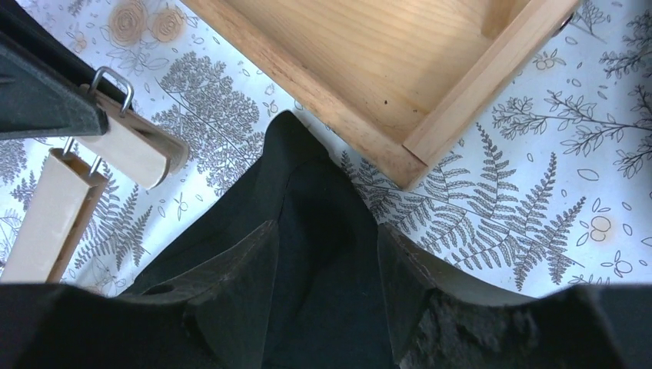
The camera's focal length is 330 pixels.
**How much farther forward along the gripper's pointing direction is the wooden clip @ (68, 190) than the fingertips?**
approximately 2.1 centimetres

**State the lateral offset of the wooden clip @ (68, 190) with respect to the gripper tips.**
12.8 centimetres to the left

